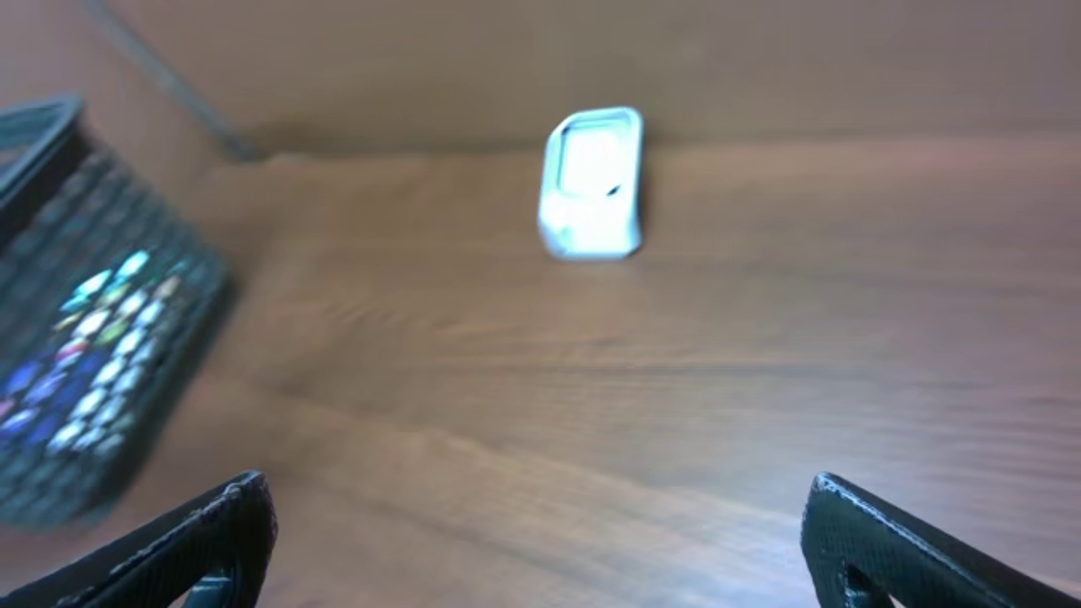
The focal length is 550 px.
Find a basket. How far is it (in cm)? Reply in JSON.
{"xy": [114, 281], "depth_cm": 58.6}
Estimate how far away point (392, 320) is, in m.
0.624
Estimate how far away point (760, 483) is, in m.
0.401
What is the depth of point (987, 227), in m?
0.446
